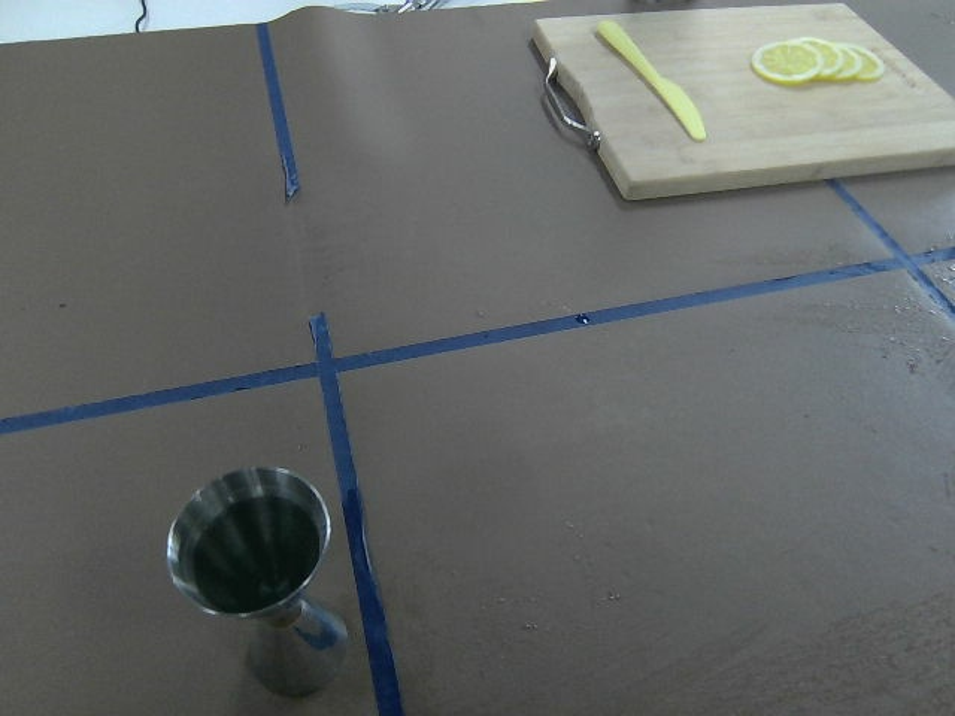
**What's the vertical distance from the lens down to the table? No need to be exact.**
0.32 meters.

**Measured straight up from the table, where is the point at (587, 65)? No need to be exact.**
0.02 meters.

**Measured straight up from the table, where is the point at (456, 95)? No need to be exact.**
0.00 meters.

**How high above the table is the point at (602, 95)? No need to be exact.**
0.02 meters.

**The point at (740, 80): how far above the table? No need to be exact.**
0.02 meters.

